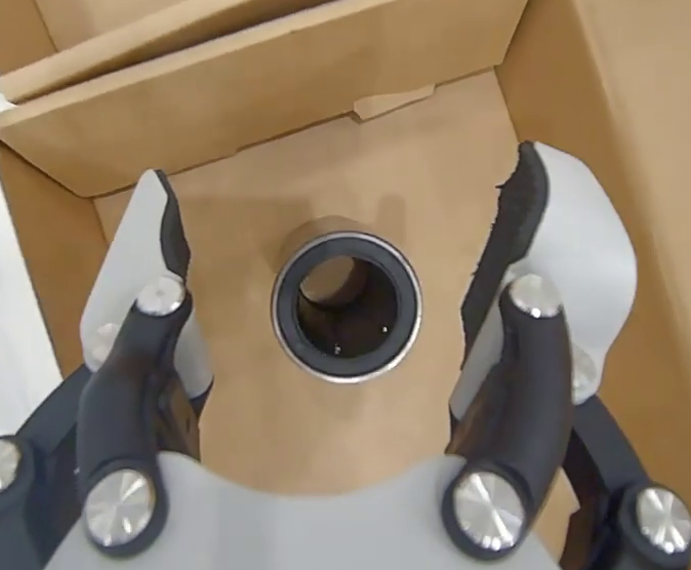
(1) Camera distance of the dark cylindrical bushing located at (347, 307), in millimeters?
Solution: Close to 229 mm.
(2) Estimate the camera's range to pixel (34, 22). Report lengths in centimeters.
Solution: That's 19.0 cm.
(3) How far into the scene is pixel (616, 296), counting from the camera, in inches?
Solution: Maybe 3.6 in.
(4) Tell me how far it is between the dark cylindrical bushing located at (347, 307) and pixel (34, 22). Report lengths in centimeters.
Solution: My estimate is 18.9 cm.
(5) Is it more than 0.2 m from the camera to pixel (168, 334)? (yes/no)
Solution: No.
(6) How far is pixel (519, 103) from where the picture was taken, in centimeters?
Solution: The camera is 20.9 cm from pixel (519, 103).
